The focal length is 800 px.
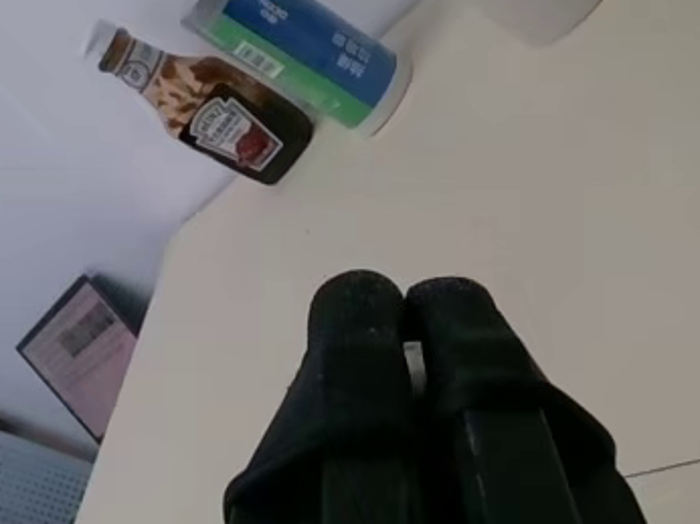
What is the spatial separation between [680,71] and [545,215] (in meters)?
0.076

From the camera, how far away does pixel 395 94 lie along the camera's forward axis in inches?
20.47

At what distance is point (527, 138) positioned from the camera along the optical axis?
0.377 meters

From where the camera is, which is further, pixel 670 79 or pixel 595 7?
pixel 595 7

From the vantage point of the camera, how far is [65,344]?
3.526ft

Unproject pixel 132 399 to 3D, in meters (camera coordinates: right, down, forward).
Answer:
(-0.196, 0.124, 0.712)

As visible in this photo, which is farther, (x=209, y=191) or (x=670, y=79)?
(x=209, y=191)

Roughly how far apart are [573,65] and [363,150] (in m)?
0.191

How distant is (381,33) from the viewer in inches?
23.96

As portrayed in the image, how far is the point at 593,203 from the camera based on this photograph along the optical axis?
1.040 feet

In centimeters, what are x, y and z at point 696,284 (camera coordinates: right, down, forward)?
(11.0, 0.7, 25.7)

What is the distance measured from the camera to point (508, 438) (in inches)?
2.58

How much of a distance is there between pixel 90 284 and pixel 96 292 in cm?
1.2

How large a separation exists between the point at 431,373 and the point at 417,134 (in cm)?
41.2

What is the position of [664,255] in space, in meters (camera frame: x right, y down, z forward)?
(0.106, -0.002, 0.274)

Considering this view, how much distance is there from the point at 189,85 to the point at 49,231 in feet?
1.276

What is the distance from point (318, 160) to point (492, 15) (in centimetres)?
22.5

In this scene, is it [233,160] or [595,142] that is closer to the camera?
[595,142]

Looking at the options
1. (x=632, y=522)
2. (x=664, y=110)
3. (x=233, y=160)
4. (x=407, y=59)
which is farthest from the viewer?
(x=233, y=160)

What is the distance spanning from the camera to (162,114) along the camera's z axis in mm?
612

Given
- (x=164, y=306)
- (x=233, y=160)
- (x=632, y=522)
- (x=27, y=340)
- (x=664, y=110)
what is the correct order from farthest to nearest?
(x=27, y=340), (x=164, y=306), (x=233, y=160), (x=664, y=110), (x=632, y=522)

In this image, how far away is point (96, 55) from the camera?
1.887 feet

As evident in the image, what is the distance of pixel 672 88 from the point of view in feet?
1.017
